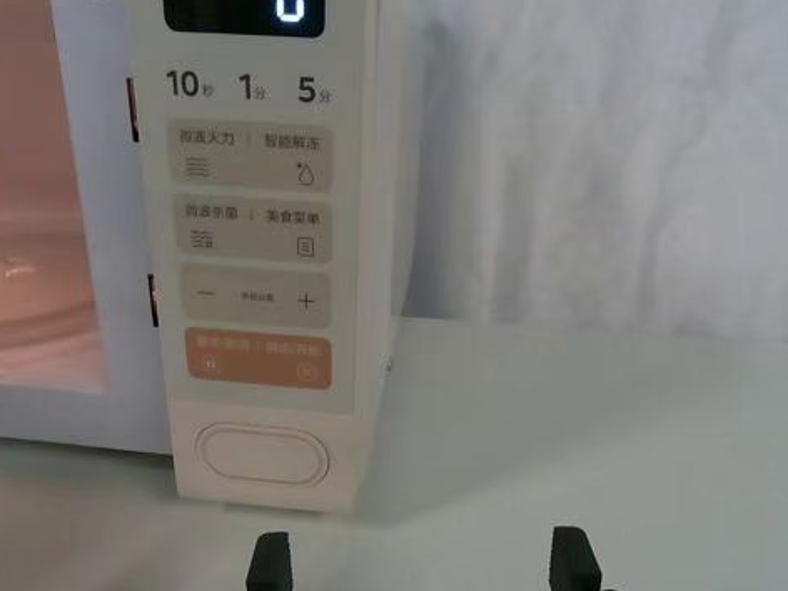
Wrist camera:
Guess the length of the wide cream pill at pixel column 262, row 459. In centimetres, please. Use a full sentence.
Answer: From one end to the other, the wide cream pill at pixel column 262, row 459 is roughly 5.8 centimetres.
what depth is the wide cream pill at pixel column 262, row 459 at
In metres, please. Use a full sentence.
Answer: The camera is separated from the wide cream pill at pixel column 262, row 459 by 0.281 metres.
